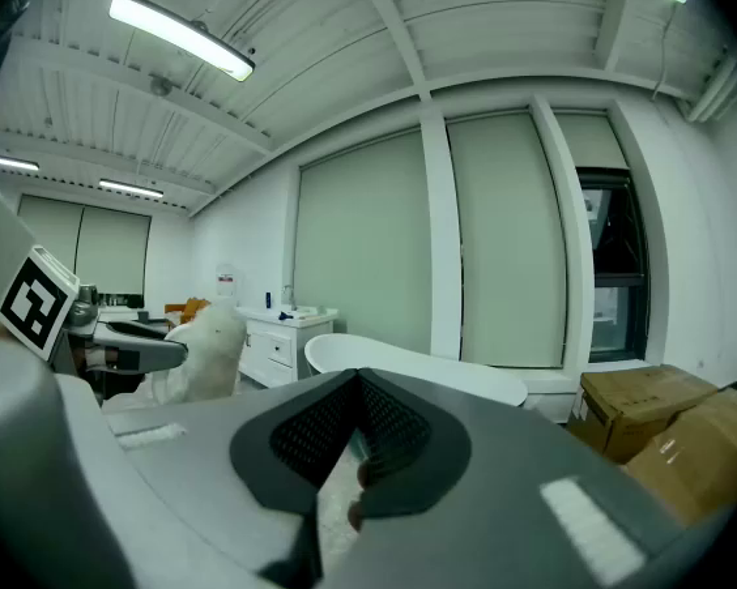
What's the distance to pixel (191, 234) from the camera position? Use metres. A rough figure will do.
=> It's 3.43 m away.
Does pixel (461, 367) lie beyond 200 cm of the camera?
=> no
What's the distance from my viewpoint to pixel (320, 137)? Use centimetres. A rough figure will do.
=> Depth: 168 cm.
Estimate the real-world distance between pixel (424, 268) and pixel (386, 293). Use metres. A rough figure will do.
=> Around 0.36 m.
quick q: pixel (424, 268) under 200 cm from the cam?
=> yes
